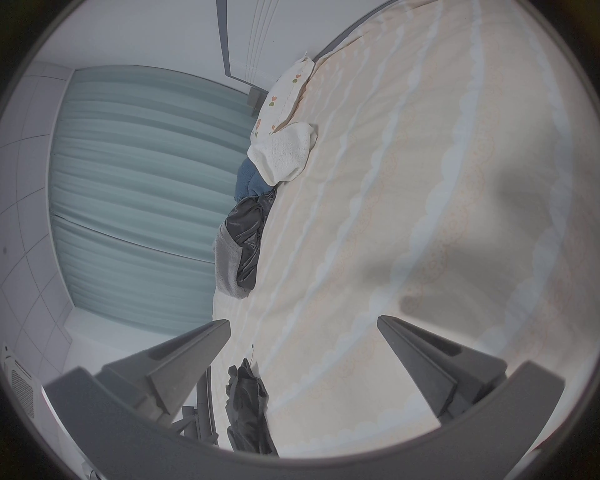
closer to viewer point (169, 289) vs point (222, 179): point (222, 179)
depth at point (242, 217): 0.4 m
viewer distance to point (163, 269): 1.5 m
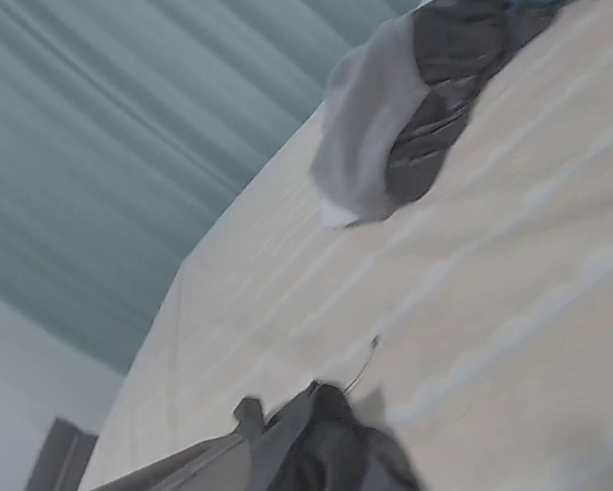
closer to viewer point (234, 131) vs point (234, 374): point (234, 374)
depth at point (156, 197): 1.9 m
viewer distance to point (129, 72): 1.6 m
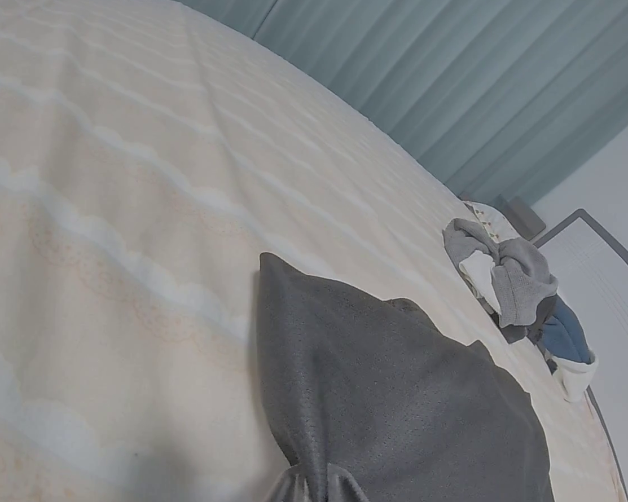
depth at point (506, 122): 1.3 m
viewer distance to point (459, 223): 0.5 m
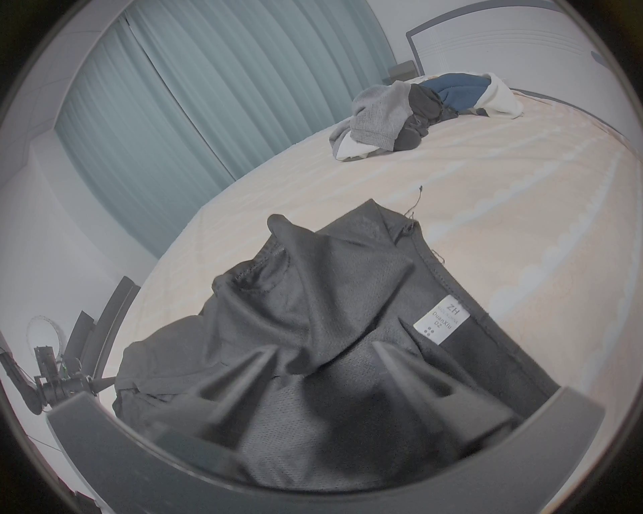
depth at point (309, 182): 0.3 m
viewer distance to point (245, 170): 1.3 m
